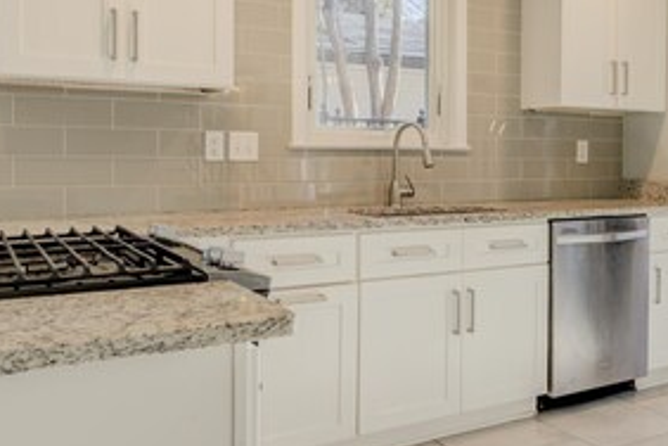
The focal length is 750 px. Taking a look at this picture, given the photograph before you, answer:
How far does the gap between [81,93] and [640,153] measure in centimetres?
290

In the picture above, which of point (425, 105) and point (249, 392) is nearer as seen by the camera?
point (249, 392)

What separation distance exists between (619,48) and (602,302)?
1366 millimetres

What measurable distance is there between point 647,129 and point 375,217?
198cm

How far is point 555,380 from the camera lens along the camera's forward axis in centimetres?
332

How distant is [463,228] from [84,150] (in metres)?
1.49

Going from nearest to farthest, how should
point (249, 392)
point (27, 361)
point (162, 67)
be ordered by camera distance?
point (27, 361), point (249, 392), point (162, 67)

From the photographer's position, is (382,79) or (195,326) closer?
(195,326)

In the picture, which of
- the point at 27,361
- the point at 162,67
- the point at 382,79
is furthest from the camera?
the point at 382,79

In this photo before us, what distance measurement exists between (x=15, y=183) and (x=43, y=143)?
17cm

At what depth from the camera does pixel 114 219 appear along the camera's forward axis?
9.84 ft

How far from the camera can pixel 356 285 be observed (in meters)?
2.90

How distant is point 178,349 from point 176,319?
0.16 ft

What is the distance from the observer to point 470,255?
311cm

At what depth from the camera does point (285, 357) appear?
2797 mm

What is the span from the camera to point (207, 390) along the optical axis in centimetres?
116

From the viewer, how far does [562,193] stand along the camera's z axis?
13.4 ft

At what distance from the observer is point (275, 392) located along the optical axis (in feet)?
9.20

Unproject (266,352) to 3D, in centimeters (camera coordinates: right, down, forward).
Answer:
(-22, 44, 276)

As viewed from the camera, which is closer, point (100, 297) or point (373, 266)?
point (100, 297)

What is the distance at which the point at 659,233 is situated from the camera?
355cm

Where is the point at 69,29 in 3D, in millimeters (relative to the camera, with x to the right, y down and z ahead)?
(-870, -662, 2693)

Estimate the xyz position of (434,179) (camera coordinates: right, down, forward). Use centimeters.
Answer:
(51, -22, 369)
